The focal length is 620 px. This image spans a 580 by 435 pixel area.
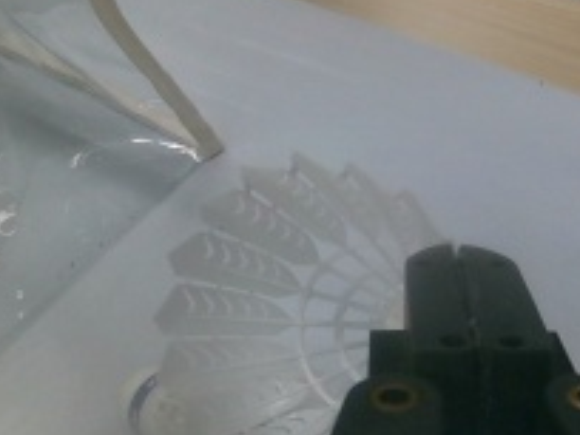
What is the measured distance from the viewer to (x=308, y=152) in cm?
31.0

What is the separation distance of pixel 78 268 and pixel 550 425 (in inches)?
10.34

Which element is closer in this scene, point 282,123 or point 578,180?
point 578,180

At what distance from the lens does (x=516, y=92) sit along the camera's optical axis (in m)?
0.30

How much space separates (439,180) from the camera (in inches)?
10.97

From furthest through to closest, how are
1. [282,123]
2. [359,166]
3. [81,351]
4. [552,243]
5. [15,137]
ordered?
[15,137] > [282,123] > [359,166] > [81,351] > [552,243]

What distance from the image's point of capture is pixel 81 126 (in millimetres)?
362

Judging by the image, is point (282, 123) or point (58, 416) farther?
point (282, 123)

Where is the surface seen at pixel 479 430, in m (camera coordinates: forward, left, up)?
(0.081, -0.026, -0.029)

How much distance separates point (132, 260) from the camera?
29.4cm

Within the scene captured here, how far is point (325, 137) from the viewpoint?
31.3 cm

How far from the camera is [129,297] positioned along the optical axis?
11.10 inches

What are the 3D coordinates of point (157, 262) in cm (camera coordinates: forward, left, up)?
(29.0, 5.7, -2.1)

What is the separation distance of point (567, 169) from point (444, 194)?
0.186 feet

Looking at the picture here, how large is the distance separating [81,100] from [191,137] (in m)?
0.09

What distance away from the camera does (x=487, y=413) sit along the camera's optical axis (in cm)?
8.0

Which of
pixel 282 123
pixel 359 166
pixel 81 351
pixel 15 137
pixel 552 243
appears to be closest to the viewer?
pixel 552 243

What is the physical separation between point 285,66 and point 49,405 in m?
0.21

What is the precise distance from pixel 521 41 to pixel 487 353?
0.32m

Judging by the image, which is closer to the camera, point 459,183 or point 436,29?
point 459,183

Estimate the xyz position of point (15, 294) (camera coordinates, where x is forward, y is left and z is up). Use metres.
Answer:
(0.299, 0.120, -0.035)

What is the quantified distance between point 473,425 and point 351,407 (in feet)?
0.07

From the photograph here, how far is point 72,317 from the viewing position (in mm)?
283
